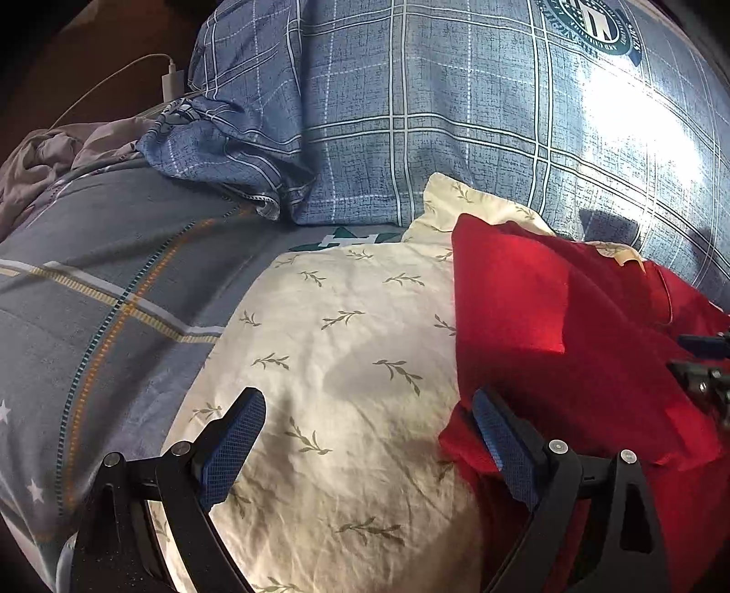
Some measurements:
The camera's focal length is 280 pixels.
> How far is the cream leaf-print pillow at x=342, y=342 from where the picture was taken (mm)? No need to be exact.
Approximately 155 millimeters.
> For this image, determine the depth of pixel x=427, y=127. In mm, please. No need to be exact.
Approximately 217 millimeters.
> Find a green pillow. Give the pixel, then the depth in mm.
No green pillow in view.
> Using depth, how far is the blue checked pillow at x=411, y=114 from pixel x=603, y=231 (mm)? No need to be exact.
Approximately 234 millimeters.
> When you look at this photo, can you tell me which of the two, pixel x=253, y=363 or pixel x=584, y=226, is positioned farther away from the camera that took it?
Pixel x=584, y=226.
